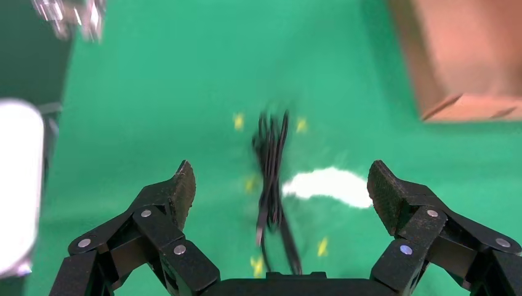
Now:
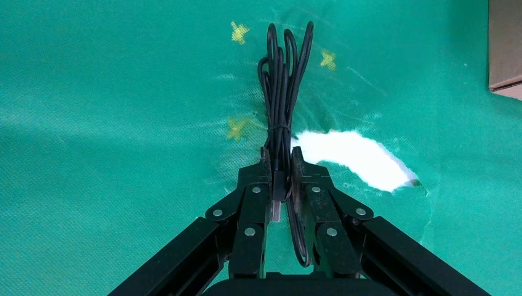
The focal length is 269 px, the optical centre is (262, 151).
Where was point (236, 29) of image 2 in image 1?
[237, 116]
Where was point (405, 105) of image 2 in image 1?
[363, 142]
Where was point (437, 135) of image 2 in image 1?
[392, 158]
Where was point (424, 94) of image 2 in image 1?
[375, 132]
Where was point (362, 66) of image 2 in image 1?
[327, 123]
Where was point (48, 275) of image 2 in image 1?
out of view
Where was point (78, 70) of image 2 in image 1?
[142, 164]
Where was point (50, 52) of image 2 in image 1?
[124, 157]
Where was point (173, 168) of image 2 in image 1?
[212, 217]
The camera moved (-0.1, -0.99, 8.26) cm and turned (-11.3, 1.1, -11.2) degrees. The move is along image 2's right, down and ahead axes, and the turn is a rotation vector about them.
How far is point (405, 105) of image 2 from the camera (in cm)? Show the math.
In image 1: (363, 142)
Lens distortion: small
Corrected for the turn = (363, 142) rotated by (11.3, -1.1, 11.2) degrees = (364, 108)
Parallax in x = 364 − 405 = -41 px
Pixels from centre = 364 − 262 = 102 px
Depth = (focal length × move right − pixels from centre × move ahead) ÷ parallax = (269 × (-0.1) − 102 × 8.26) ÷ (-41) = (-26.9 − 842.52) ÷ (-41) = -869.42 ÷ (-41) = 21.2 cm
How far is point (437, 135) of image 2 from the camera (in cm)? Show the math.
In image 1: (392, 158)
Lens distortion: small
Corrected for the turn = (392, 158) rotated by (11.3, -1.1, 11.2) degrees = (388, 130)
Parallax in x = 388 − 437 = -49 px
Pixels from centre = 388 − 262 = 126 px
Depth = (focal length × move right − pixels from centre × move ahead) ÷ parallax = (269 × (-0.1) − 126 × 8.26) ÷ (-49) = (-26.9 − 1040.76) ÷ (-49) = -1067.66 ÷ (-49) = 21.8 cm
